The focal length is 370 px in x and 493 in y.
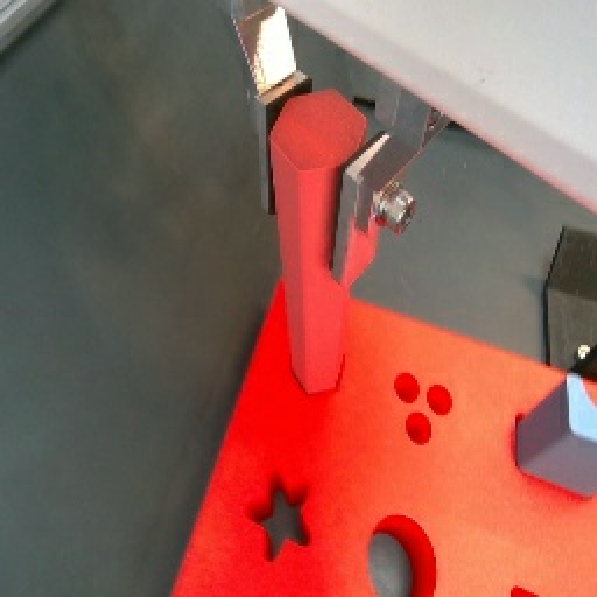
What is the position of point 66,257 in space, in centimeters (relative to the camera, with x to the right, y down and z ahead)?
(-12.2, -1.8, 19.7)

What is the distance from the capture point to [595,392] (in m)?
0.222

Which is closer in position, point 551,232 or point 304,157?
point 304,157

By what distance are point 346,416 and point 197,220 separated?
0.142 m

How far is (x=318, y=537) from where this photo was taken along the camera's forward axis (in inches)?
7.63

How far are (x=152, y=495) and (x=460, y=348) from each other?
0.203 m

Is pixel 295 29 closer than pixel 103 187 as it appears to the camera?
No

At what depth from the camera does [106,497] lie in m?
0.195

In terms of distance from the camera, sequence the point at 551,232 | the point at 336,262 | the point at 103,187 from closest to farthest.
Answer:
the point at 336,262
the point at 103,187
the point at 551,232

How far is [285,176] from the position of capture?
12.2 cm

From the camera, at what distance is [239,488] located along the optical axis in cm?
20.6

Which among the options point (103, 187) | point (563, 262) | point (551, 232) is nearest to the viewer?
point (103, 187)

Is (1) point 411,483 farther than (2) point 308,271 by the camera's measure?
Yes

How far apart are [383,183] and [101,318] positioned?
0.554ft

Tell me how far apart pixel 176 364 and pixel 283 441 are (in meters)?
0.077

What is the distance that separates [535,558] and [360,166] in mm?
184

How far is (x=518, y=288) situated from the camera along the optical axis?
31.5cm

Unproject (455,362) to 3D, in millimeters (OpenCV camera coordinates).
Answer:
(105, 30, 233)

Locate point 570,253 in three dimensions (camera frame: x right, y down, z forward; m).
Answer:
(0.229, -0.030, 0.297)

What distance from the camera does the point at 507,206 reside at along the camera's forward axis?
0.355 m

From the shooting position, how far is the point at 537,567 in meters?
0.184

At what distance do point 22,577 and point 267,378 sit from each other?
140mm

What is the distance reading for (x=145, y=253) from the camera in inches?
8.95
